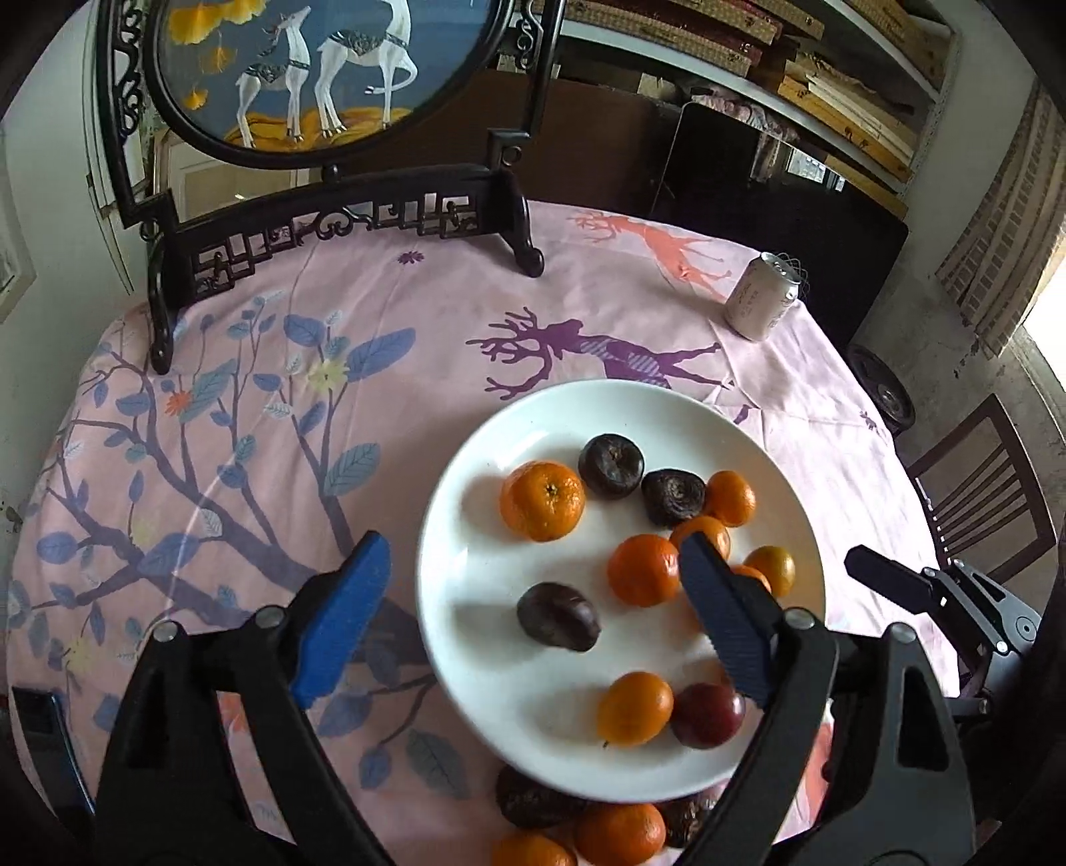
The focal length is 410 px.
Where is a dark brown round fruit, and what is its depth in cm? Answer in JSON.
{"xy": [608, 464], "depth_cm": 24.0}
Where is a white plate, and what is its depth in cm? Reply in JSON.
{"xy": [527, 695], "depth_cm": 16.9}
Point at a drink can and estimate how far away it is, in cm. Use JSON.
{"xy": [767, 287], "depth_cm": 36.0}
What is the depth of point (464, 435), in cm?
26.0
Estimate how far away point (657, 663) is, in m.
0.193
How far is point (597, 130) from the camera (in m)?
0.818
